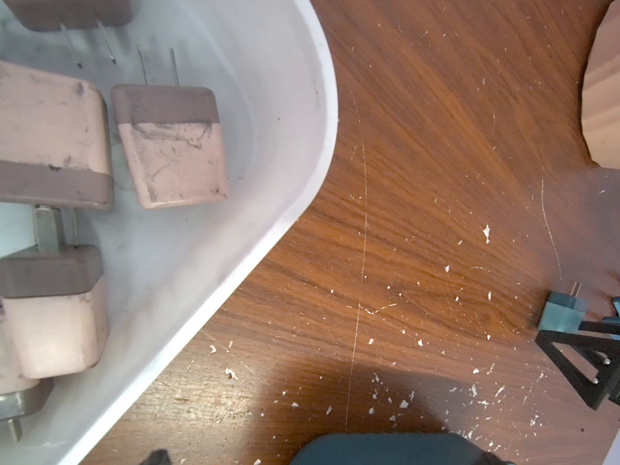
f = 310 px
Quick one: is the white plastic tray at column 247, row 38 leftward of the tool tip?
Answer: Yes
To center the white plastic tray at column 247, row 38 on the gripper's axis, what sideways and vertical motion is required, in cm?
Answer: Move the gripper 3.4 cm to the left and 11.6 cm up.
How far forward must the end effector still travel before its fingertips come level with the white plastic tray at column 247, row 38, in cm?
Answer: 11.3 cm or so.
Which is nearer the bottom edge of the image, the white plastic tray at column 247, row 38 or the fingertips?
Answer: The fingertips are nearer the bottom of the image than the white plastic tray at column 247, row 38.
